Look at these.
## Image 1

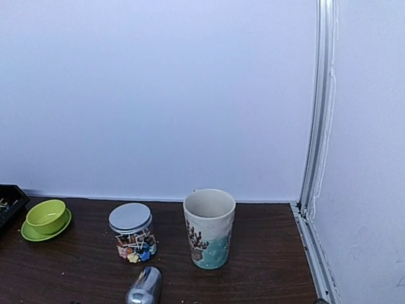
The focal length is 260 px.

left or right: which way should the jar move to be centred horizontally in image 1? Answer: right
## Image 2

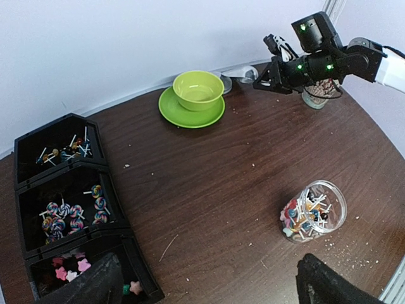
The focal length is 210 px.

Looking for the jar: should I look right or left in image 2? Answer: right
